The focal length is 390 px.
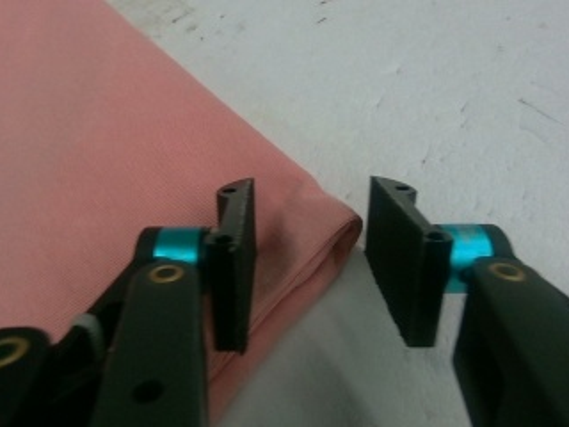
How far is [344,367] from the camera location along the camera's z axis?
3.70 inches

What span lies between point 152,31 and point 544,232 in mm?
168

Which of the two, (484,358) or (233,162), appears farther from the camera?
(233,162)

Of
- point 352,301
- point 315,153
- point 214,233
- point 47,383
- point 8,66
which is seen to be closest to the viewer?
point 47,383

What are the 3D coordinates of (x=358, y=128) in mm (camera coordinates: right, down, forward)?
(25, -29, 133)

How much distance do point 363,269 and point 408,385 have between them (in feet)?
0.093

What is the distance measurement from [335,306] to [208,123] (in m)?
0.066

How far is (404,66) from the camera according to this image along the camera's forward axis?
5.78 inches

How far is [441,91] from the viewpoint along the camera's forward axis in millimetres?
139

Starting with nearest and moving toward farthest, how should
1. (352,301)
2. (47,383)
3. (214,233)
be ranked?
(47,383) → (214,233) → (352,301)

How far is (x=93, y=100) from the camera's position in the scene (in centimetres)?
13.6

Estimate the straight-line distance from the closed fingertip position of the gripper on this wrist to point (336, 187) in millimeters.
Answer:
21

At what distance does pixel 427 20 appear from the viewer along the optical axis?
15.9 centimetres

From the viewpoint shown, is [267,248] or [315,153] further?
[315,153]

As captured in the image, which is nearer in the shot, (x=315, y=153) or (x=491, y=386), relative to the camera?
(x=491, y=386)

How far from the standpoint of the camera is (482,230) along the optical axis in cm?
7.6

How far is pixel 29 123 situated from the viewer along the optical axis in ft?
0.434

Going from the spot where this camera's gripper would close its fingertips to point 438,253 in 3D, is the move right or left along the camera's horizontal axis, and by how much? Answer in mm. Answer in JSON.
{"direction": "right", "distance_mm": 22}

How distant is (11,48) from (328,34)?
13.7 centimetres

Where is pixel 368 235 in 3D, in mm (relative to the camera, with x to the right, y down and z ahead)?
(21, 5, 96)

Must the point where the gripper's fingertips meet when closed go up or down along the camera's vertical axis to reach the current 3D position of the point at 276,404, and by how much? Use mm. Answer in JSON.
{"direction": "down", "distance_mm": 38}

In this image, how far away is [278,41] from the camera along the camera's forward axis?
6.19 inches

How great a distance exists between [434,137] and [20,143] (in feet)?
0.454

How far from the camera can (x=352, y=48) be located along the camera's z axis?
0.153 m

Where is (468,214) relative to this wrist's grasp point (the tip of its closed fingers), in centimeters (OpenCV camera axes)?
(4.8, -0.6, 0.2)

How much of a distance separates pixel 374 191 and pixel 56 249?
0.084 meters

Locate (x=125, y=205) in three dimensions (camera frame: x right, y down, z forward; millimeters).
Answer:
(-44, -2, 106)
